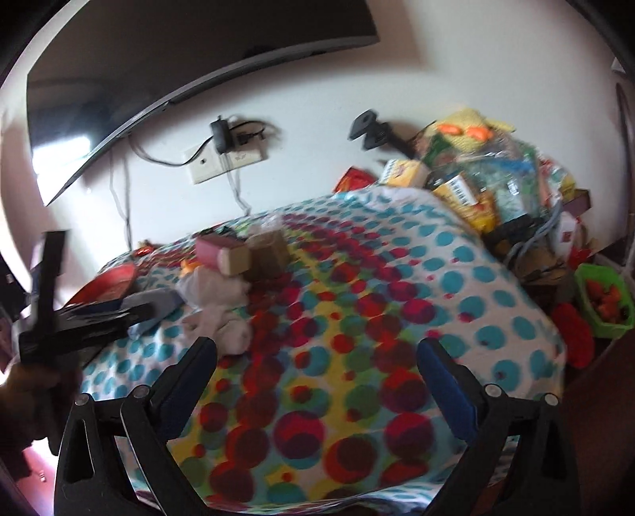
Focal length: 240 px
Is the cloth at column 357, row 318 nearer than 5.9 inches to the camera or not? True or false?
false
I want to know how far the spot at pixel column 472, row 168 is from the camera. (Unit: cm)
34.3 centimeters
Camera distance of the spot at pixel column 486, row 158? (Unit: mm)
328 millimeters
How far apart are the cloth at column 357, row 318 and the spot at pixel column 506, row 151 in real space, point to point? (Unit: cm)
41.7 centimeters
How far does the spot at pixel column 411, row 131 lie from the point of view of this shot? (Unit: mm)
454 millimeters
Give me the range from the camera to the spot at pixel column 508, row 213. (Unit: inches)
11.7 inches
